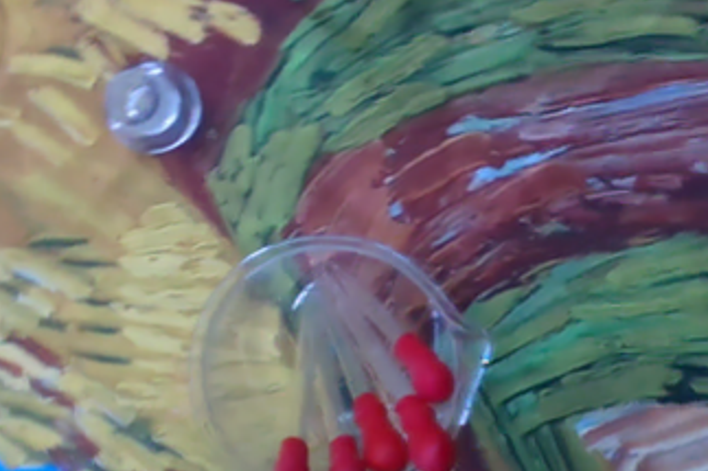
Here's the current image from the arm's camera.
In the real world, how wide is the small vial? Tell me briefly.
roughly 4.0cm
